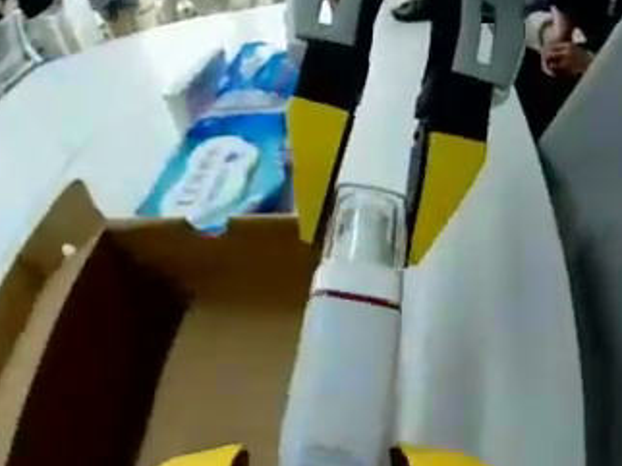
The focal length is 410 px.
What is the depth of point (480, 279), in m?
0.277
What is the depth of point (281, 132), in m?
0.355
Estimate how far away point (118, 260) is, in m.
0.245
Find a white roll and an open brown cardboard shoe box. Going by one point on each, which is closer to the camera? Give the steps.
White roll: at (339, 370), depth ≈ 10.6 cm
Open brown cardboard shoe box: at (58, 387), depth ≈ 19.0 cm
Compare the depths: 10.6 < 19.0
Answer: white roll
